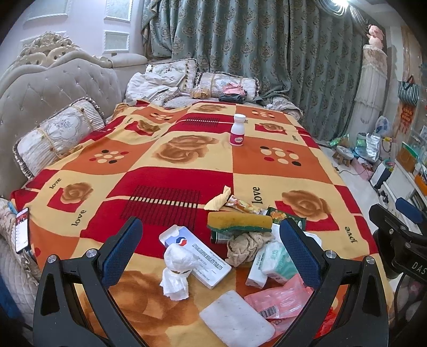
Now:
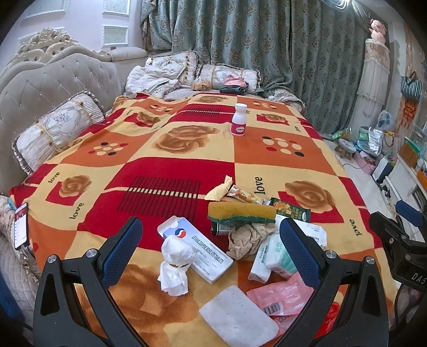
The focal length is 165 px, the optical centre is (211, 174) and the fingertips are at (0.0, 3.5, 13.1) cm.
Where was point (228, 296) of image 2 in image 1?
[227, 300]
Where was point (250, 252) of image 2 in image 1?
[247, 259]
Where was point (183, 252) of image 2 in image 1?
[185, 259]
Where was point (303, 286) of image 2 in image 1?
[299, 290]
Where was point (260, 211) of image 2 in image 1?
[257, 221]
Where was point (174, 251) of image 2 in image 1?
[176, 258]
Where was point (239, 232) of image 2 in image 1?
[237, 241]
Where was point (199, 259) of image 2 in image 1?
[199, 266]
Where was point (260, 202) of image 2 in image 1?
[257, 212]
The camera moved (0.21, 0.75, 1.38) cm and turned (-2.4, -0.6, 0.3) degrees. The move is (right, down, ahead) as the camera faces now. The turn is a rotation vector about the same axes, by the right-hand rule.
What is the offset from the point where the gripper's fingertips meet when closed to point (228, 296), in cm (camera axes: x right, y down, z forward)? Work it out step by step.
In image 1: (227, 300)
Lens distortion: too large to triangulate
Estimated depth ~ 14.8 cm
Right of the camera ~ 1.9 cm
Down from the camera ~ 13.9 cm
Offset = (right, down, depth) - fingertips = (1.9, 13.9, 14.8) - (0.0, 3.5, 13.1) = (1.9, 10.4, 1.7) cm
Would closing now pinch that exact spot? no
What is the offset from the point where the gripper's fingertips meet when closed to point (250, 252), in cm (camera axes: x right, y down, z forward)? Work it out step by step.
In image 1: (247, 259)
Lens distortion: too large to triangulate
Estimated depth ~ 21.9 cm
Right of the camera ~ 5.7 cm
Down from the camera ~ 11.5 cm
Offset = (right, down, depth) - fingertips = (5.7, 11.5, 21.9) - (0.0, 3.5, 13.1) = (5.7, 8.0, 8.8) cm
Would closing now pinch that exact spot? no
